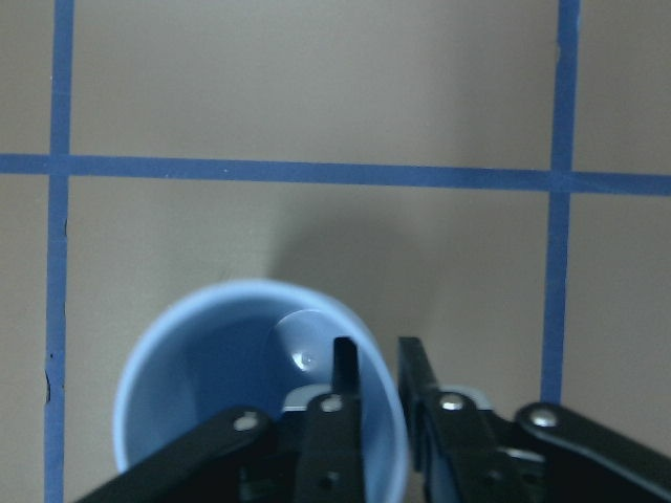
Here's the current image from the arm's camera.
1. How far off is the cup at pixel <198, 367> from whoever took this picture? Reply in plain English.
Measured from the camera, the cup at pixel <198, 367> is 178 mm away.
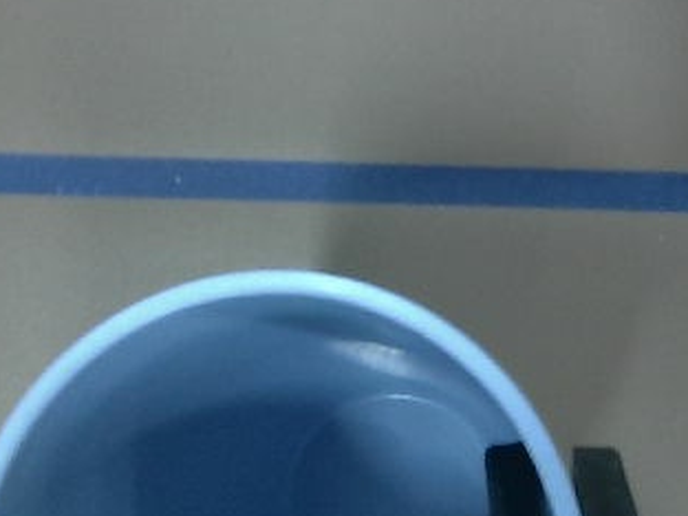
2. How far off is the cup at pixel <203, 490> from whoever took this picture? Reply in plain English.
Measured from the camera, the cup at pixel <203, 490> is 199 mm away.
